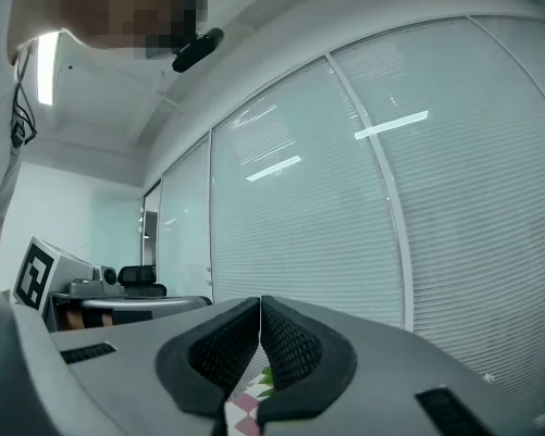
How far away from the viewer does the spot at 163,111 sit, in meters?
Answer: ~1.976 m.
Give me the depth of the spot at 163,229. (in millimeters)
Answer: ~1594 mm.
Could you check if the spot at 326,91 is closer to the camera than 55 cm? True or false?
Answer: False.
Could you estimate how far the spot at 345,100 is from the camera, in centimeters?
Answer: ~67.4 cm.
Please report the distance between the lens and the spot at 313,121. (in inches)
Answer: ~30.0 in.
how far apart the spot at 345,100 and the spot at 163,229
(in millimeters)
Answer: ~1951 mm.
